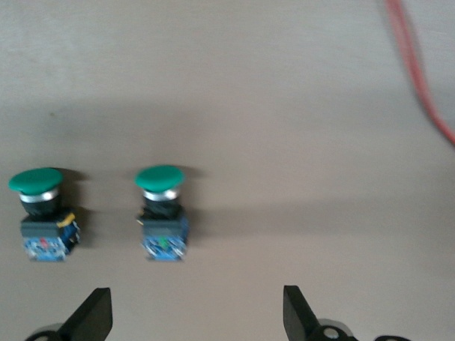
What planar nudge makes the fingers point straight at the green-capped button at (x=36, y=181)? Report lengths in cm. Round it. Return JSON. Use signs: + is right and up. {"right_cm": -14, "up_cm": 6}
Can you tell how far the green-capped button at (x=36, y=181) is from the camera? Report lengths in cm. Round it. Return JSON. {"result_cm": 23}
